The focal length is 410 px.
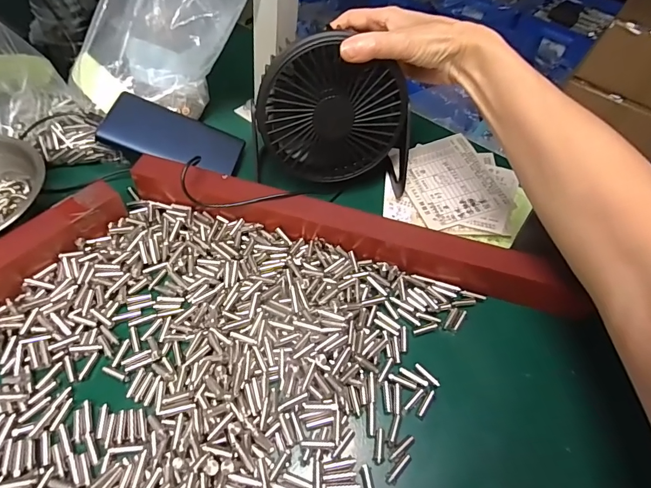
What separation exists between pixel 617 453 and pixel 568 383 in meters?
0.048

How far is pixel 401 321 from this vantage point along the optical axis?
0.332 m

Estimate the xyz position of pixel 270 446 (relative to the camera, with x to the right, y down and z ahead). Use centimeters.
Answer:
(-3.6, 13.1, 26.7)

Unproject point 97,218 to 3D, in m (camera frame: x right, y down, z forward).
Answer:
(-0.192, -0.022, 0.335)

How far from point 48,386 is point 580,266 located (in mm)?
371

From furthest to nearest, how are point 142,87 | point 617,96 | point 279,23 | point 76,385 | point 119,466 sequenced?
point 617,96
point 142,87
point 279,23
point 76,385
point 119,466

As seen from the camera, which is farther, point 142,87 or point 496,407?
point 142,87

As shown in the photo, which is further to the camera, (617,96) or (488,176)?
(617,96)

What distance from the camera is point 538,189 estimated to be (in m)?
0.302

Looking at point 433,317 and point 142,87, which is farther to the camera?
point 142,87

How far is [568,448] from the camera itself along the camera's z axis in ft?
0.946

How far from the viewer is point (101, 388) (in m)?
0.278

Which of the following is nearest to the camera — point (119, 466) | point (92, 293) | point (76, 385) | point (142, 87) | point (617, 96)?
point (119, 466)

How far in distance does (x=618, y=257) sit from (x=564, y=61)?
5.164 ft

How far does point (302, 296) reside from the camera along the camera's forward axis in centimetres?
32.5

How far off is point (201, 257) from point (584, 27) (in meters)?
1.932

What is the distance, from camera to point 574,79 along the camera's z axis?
119.5 cm

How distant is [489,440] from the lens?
0.952ft

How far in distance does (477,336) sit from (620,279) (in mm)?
106

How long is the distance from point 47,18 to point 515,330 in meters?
0.566

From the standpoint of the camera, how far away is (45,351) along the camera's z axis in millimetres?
284

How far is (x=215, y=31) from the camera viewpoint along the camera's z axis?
38.9 centimetres

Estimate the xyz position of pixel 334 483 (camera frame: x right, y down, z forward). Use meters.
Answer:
(0.005, 0.148, 0.258)
